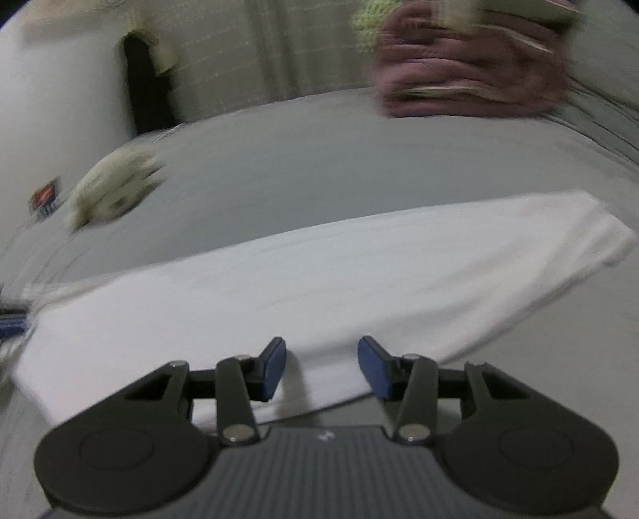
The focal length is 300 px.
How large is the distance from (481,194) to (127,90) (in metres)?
2.788

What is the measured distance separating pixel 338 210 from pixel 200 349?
0.187 m

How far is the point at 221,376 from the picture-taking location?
3.17 inches

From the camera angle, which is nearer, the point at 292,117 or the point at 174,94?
the point at 292,117

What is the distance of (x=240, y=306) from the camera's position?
207 millimetres

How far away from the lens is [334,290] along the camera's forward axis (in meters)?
0.203

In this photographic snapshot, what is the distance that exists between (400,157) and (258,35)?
7.160 ft

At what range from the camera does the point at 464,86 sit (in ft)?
1.685

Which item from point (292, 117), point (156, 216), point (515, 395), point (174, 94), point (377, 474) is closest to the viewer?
point (377, 474)

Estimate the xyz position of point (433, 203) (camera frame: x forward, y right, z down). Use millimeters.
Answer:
(273, 110, -71)

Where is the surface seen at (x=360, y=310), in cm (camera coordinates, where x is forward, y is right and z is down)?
(18.5, 2.4, 2.3)

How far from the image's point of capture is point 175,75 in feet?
6.143

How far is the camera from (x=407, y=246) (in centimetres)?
22.4

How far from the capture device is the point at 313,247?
243mm

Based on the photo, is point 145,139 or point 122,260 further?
point 145,139

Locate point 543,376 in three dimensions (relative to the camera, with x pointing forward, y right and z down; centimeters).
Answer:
(12.6, 12.5, 5.8)

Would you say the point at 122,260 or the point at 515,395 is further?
the point at 122,260

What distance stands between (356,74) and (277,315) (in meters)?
2.274

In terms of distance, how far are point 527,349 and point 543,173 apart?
0.285 m

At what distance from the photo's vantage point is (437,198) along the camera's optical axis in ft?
0.911

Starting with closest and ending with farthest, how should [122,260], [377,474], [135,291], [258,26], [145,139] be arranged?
[377,474] → [135,291] → [122,260] → [145,139] → [258,26]

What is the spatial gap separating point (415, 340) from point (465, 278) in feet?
0.204

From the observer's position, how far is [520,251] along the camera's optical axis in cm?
19.5
